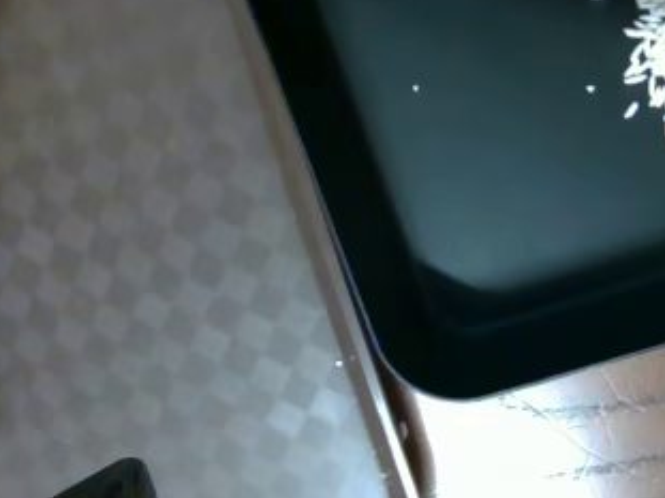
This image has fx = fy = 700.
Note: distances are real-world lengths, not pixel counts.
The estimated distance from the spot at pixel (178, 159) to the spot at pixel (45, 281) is 7.2 cm.
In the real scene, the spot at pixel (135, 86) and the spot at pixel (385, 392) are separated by 13.7 cm, point to point.
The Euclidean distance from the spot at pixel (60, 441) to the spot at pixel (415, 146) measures 18.3 cm.
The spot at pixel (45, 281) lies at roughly 28.0 cm from the camera.
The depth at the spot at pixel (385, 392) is 24.8 cm.
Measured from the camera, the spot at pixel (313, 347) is 25.6 cm away.
